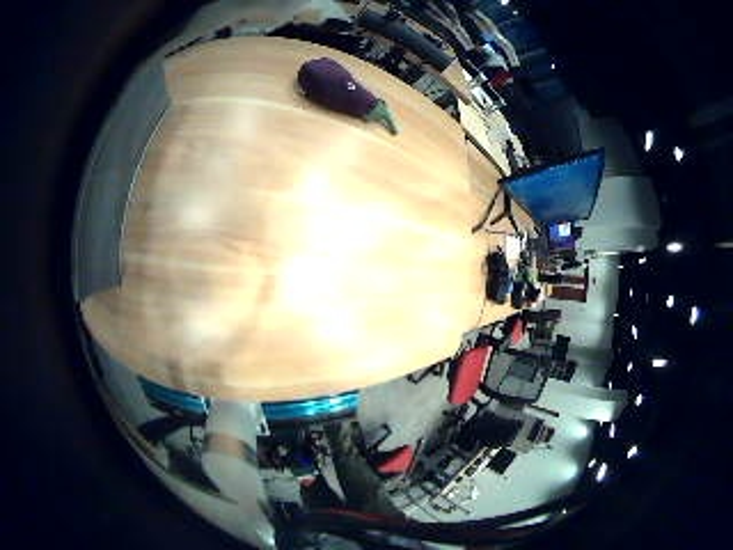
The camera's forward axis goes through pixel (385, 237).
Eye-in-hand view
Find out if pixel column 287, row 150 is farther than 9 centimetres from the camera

Yes.

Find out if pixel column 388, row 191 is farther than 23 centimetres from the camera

Yes.

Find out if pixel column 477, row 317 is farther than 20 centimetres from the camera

Yes.

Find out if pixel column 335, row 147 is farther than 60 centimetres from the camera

No.

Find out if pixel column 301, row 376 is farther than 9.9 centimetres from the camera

Yes.

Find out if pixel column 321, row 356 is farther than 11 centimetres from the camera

Yes.

